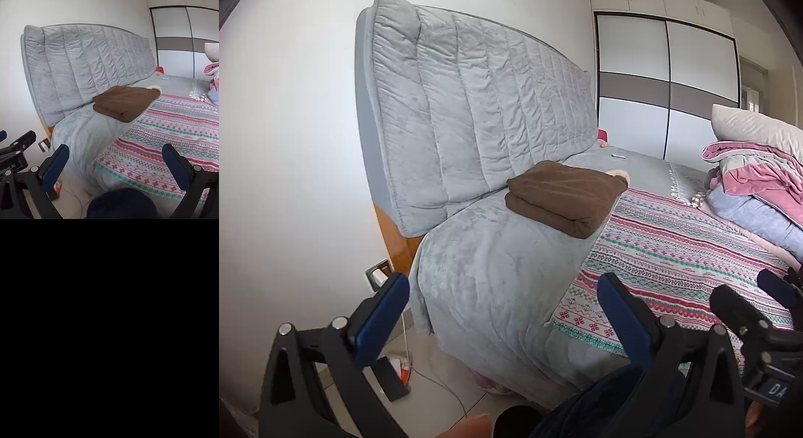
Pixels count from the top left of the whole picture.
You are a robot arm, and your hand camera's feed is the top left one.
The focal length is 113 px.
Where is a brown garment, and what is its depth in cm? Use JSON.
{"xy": [126, 103], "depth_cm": 61.4}
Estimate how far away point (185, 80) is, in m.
1.231
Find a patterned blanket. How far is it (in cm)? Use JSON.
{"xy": [188, 129], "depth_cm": 43.1}
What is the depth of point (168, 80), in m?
1.273
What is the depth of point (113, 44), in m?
0.897
